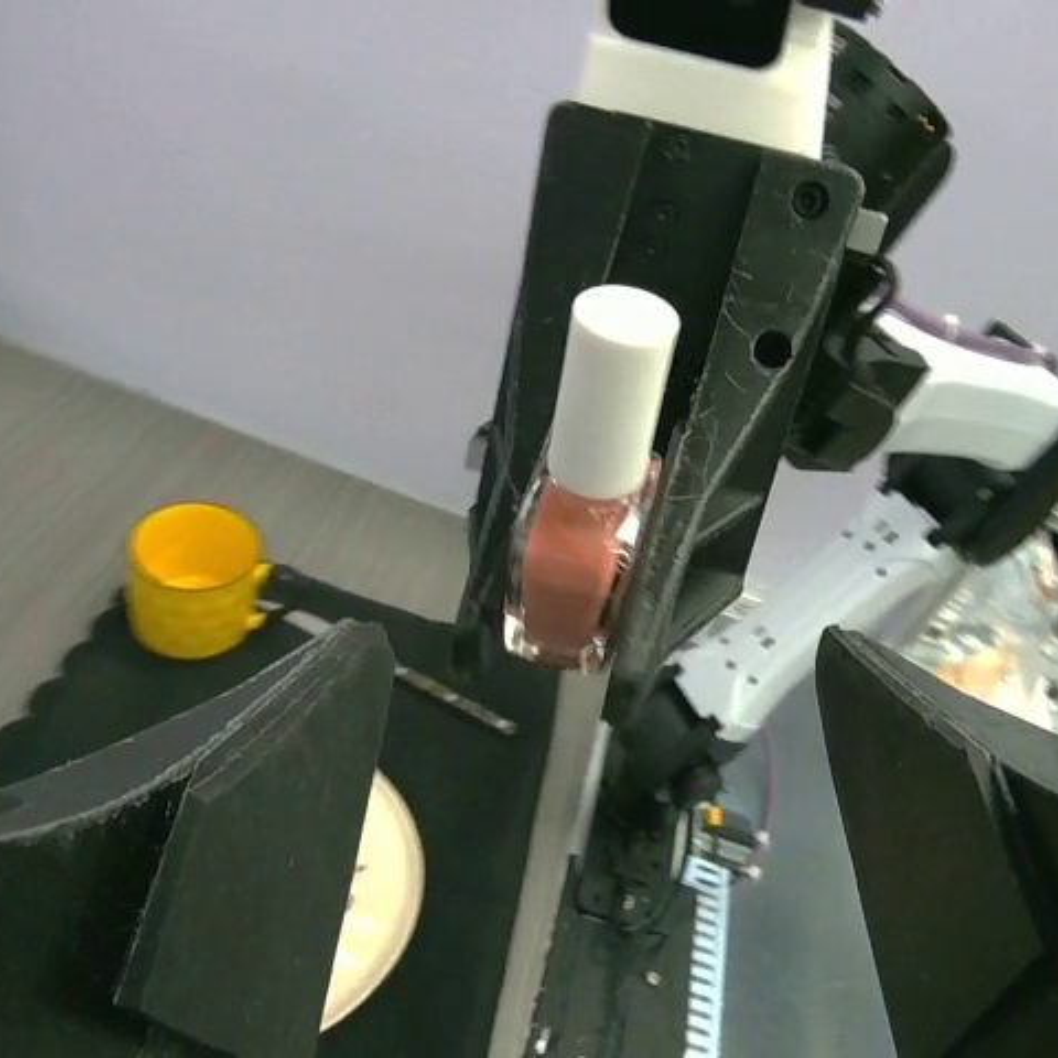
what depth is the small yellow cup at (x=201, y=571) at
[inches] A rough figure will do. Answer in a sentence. In camera coordinates, the small yellow cup at (x=201, y=571) has a depth of 25 in.
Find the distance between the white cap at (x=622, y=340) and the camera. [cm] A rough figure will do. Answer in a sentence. The white cap at (x=622, y=340) is at a depth of 12 cm.
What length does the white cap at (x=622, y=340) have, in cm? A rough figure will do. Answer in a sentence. Measured along its longest side, the white cap at (x=622, y=340) is about 3 cm.
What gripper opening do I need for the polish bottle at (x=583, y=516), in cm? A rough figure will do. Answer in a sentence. The breadth of the polish bottle at (x=583, y=516) is about 2 cm.
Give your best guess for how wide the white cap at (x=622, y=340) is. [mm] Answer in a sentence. From the image, the width of the white cap at (x=622, y=340) is estimated at 15 mm.
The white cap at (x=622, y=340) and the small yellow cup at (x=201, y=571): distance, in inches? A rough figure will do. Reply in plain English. Straight-line distance, the white cap at (x=622, y=340) to the small yellow cup at (x=201, y=571): 24 in.
